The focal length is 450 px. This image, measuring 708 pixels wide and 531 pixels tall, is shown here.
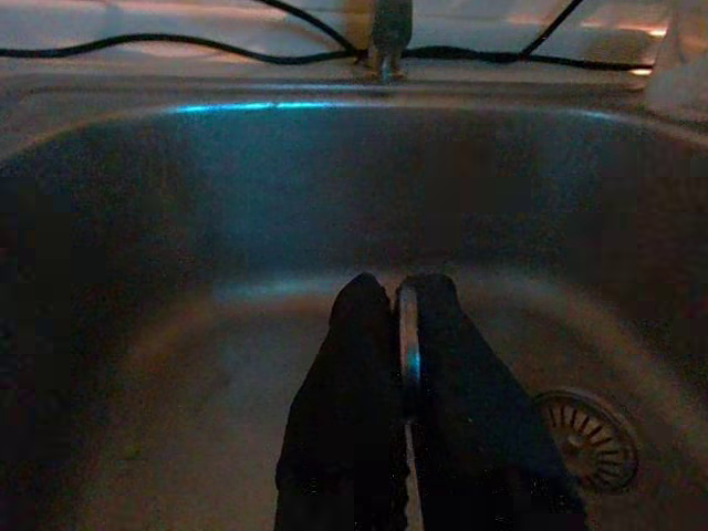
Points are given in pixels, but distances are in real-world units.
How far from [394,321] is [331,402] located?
0.02 meters

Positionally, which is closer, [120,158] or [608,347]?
[120,158]

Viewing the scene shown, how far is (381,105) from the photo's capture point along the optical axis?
31.1cm

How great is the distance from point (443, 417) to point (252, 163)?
0.28 m

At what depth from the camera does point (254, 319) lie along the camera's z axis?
358mm

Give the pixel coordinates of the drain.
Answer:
(584,436)

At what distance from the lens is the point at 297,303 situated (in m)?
0.37

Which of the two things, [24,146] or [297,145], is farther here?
[297,145]

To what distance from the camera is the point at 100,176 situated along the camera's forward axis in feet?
0.83

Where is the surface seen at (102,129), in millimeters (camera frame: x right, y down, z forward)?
(-145, -76, 254)

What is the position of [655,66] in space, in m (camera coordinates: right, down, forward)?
(0.225, -0.149, 0.336)

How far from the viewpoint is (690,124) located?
1.063 ft

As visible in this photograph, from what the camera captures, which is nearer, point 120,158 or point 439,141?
point 120,158

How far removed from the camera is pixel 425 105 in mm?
319

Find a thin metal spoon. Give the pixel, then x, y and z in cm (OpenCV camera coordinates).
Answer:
[407,343], at (0.8, 1.3, 7.3)

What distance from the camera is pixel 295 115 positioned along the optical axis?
11.86 inches

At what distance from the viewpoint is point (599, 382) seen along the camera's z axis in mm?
357

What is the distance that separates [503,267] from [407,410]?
0.36 m

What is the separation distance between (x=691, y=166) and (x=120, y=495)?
426 millimetres
